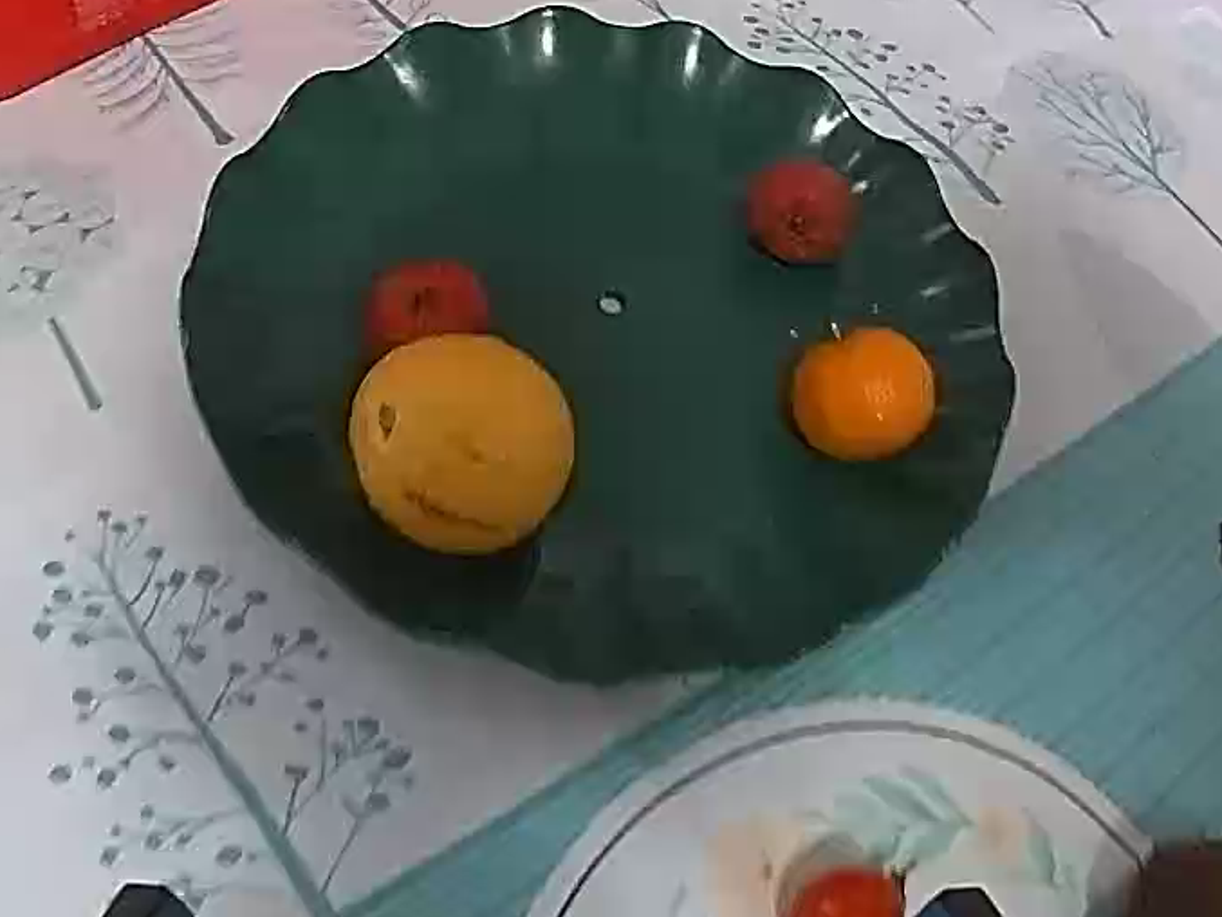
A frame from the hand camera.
- Shooting from very close at one fixed distance, which of the green dish at column 601, row 639 or the big yellow fruit at column 461, row 444 would need fewer photos stitched together to cover all of it?
- The big yellow fruit.
- If both were moved onto an empty tray, which would take up less of its surface, the big yellow fruit at column 461, row 444 or the green dish at column 601, row 639?
- The big yellow fruit.
